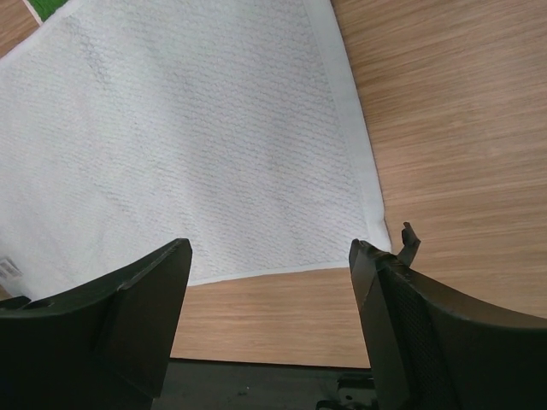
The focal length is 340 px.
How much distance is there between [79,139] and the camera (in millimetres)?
277

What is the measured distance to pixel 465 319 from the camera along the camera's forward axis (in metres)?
0.07

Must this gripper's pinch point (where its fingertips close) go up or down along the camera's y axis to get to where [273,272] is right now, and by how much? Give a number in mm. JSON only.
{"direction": "down", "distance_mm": 40}

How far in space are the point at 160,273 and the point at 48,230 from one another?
0.31 metres

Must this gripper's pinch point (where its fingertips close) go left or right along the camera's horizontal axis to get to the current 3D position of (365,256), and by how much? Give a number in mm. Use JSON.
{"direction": "right", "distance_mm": 38}

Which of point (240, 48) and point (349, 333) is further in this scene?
point (349, 333)

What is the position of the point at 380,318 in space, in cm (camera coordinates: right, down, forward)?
(3.5, 3.8, 11.0)

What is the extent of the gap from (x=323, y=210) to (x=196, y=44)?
138mm

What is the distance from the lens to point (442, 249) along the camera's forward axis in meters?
0.23

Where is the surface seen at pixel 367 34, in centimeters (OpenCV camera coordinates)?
(5.0, -9.2, 18.0)

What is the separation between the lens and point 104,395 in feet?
0.26

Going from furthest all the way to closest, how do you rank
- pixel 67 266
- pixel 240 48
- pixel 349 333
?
pixel 67 266
pixel 349 333
pixel 240 48

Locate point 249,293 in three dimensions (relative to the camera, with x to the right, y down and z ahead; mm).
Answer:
(-23, 80, 303)

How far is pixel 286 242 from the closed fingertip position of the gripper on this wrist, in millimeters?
114

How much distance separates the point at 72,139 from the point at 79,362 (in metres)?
0.26

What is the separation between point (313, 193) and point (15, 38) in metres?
0.25

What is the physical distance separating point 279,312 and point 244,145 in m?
0.16

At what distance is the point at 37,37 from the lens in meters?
0.24

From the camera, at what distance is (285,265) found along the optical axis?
0.27 metres

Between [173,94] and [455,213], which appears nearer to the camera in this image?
[455,213]

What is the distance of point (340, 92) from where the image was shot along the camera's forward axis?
19.8 cm

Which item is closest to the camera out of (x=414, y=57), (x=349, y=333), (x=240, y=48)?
(x=414, y=57)

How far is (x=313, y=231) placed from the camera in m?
0.25

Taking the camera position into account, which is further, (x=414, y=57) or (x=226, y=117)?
(x=226, y=117)

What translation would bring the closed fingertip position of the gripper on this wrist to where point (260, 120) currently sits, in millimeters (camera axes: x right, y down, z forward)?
(-7, -74, 72)

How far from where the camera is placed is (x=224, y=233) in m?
0.28

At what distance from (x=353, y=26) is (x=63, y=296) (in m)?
0.18
